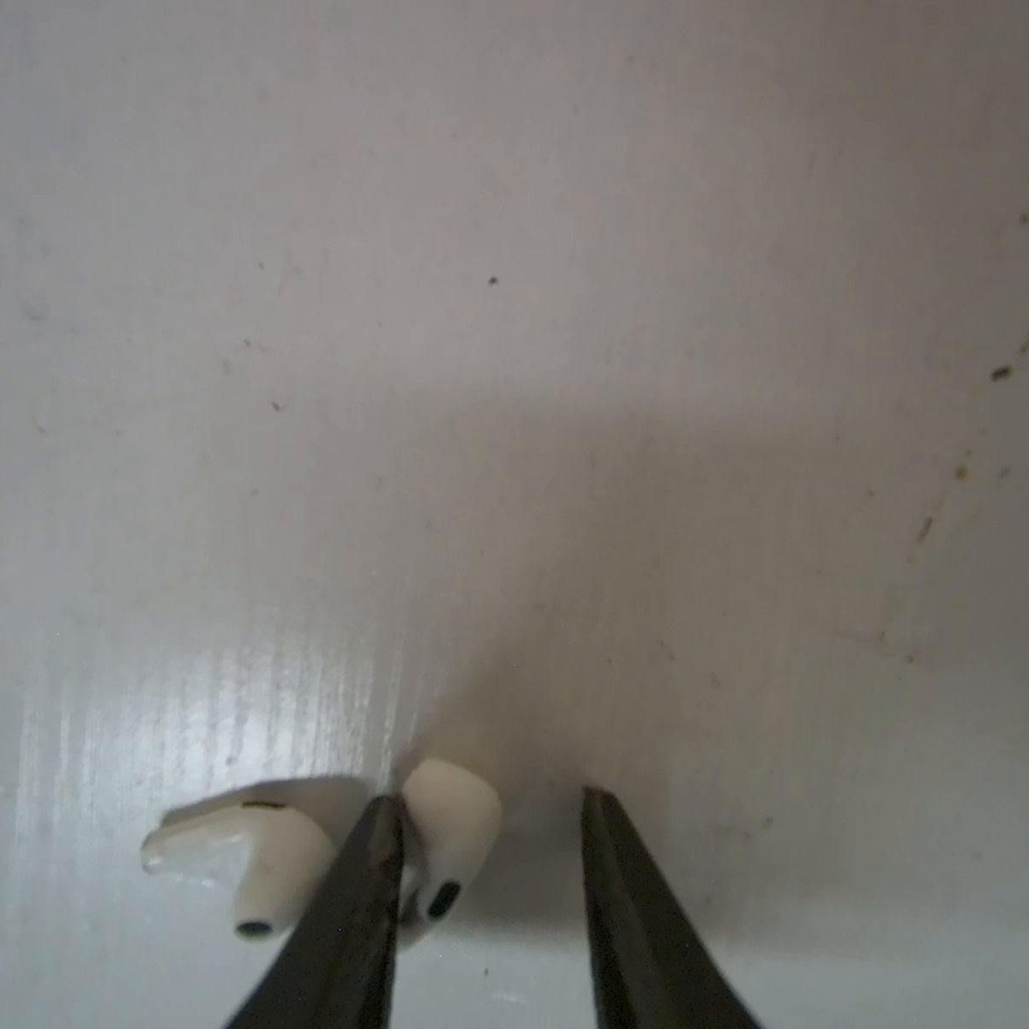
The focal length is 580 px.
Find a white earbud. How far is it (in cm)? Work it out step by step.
Pixel: (451, 802)
Edge pixels: (420, 842), (500, 830)
Span in pixels = sqrt((500 - 420)^2 + (842 - 830)^2) = 81 px
True span: about 1.3 cm
Depth = focal length * true span / span in pixels = 580 * 1.3 / 81 = 9.3 cm
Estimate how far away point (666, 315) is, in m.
0.091
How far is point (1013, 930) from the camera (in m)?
0.103
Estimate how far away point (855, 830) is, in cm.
10.1
